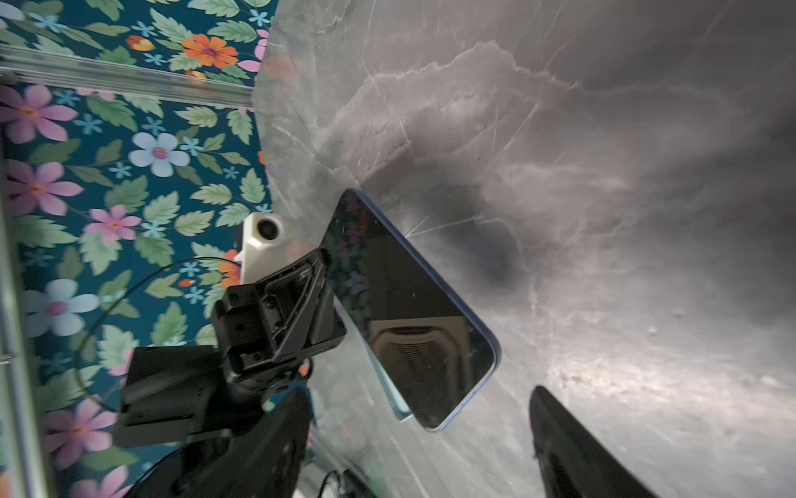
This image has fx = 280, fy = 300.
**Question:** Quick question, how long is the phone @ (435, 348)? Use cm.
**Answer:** 14

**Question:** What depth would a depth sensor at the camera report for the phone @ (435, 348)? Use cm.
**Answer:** 15

